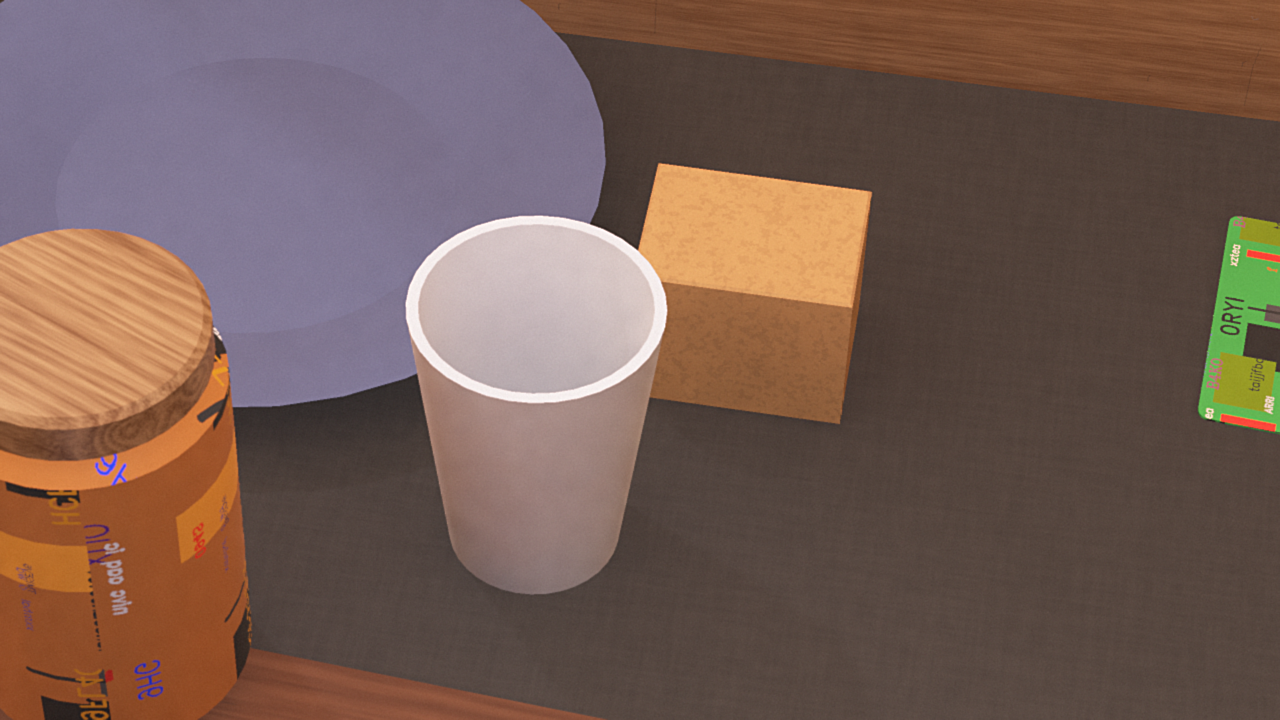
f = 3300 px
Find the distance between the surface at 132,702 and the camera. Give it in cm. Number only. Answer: 83.3
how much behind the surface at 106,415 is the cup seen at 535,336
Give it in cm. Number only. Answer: 12.9
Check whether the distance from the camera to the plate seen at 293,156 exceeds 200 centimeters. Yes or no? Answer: No.
